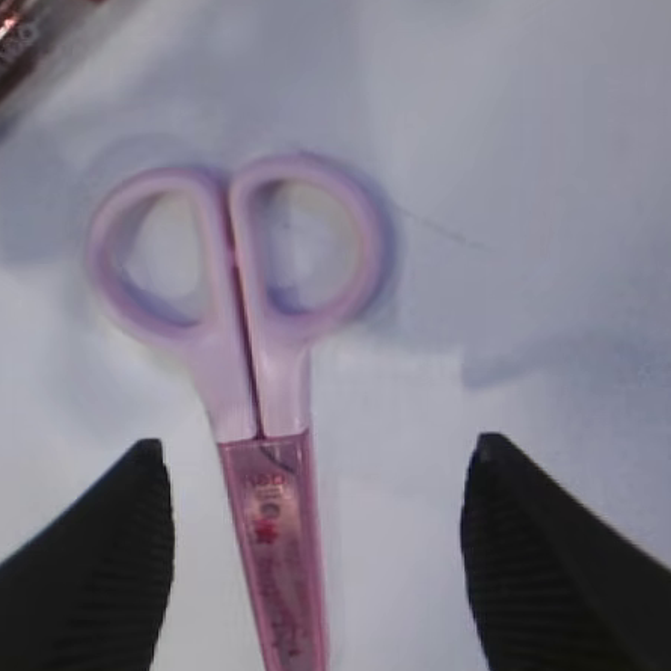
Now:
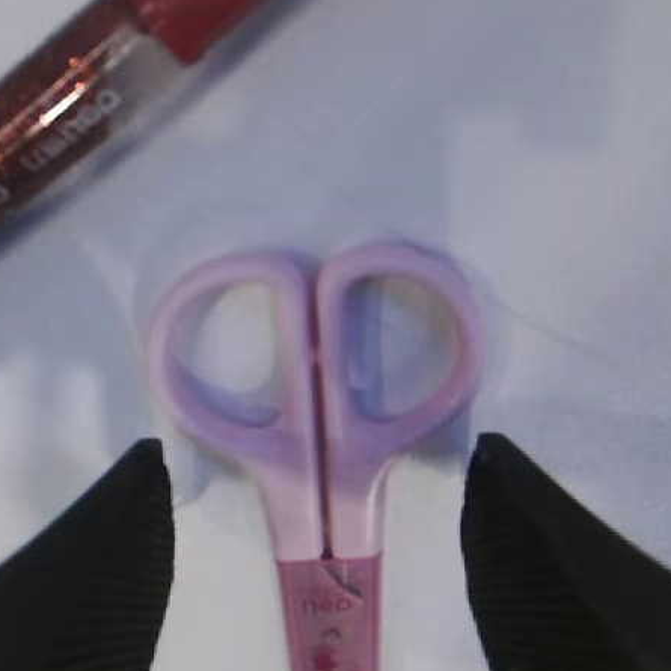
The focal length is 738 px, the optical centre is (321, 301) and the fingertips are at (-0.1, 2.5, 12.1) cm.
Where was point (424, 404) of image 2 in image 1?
[334, 299]
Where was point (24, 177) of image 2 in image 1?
out of view
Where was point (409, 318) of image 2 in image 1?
[314, 221]
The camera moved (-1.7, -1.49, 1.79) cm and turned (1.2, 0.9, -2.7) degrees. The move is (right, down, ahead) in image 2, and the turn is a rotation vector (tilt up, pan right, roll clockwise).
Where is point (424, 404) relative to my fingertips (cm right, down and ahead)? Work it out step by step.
Match in image 1: (334, 299)
Lens distortion: small
Without the rotation = (334, 299) rotated by (-1.2, -0.9, 2.7) degrees = (322, 315)
Parallax in x = 322 - 424 = -102 px
Pixels from centre = 322 - 321 = 1 px
Depth = (focal length * move right - pixels from centre * move ahead) / parallax = (738 * (-1.7) - 1 * 1.79) / (-102) = (-1254.6 - 1.79) / (-102) = -1256.39 / (-102) = 12.3 cm
Right of the camera = (x - centre x) * depth / focal length = (424 - 321) * 12.3 / 738 = 1.7 cm
Down from the camera = (y - centre y) * depth / focal length = (404 - 301) * 12.3 / 738 = 1.7 cm
From the fingertips = (right, down, depth) - fingertips = (1.7, 1.7, 12.3) - (-0.1, 2.5, 12.1) = (1.8, -0.8, 0.2) cm
Between the fingers? yes
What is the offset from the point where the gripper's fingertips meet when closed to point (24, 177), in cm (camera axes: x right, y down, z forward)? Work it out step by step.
Match in image 1: out of view, so can't triangulate
Depth by eye ~ 10.2 cm
Right of the camera = (x - centre x) * depth / focal length = (24 - 321) * 10.2 / 738 = -4.1 cm
Down from the camera = (y - centre y) * depth / focal length = (177 - 301) * 10.2 / 738 = -1.7 cm
From the fingertips = (right, down, depth) - fingertips = (-4.1, -1.7, 10.2) - (-0.1, 2.5, 12.1) = (-4.0, -4.2, -1.9) cm
Between the fingers? no
